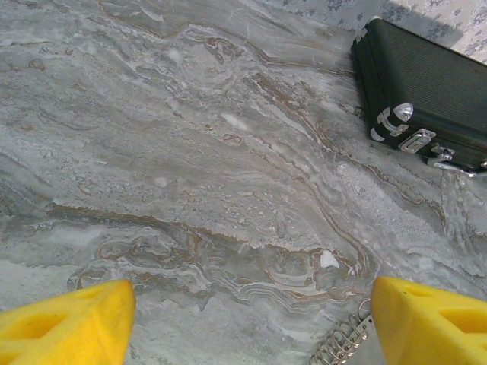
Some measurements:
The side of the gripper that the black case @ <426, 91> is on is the right.
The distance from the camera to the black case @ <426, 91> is 384 mm.
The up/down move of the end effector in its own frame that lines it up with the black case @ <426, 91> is 13 mm up.
